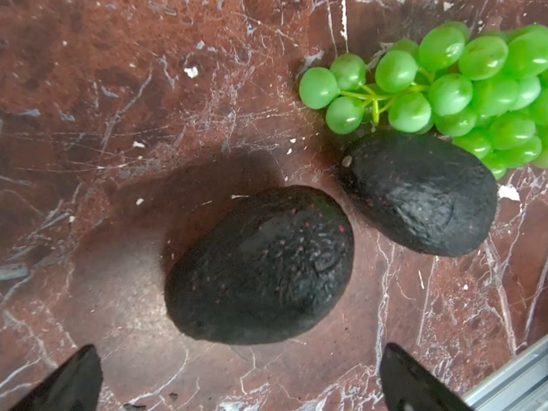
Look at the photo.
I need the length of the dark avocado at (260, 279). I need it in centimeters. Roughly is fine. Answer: Approximately 8 cm.
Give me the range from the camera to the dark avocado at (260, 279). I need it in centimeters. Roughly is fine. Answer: Approximately 11 cm.
